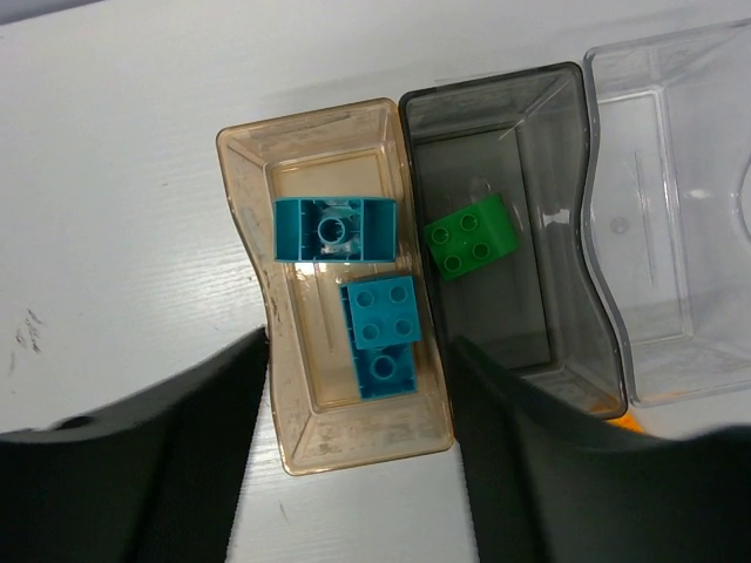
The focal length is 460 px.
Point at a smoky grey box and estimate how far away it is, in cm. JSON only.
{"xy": [575, 235], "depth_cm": 22.6}
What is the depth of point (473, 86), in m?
0.197
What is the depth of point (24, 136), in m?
0.266
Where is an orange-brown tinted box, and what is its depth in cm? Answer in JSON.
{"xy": [252, 235], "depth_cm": 21.9}
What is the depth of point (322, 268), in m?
0.267
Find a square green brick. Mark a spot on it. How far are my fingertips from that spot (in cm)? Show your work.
Where the fingertips would meet: pixel (355, 339), depth: about 14.9 cm
Square green brick: pixel (471, 235), depth: about 24.3 cm
Ahead = object depth - fingertip depth = 24.3 - 14.9 = 9.4 cm
Right of the fingertips: about 5.7 cm
Down from the fingertips: about -4.4 cm
Straight-line distance = sqrt(ahead^2 + right^2 + down^2) = sqrt(9.4^2 + 5.7^2 + (-4.4)^2) = 11.8 cm
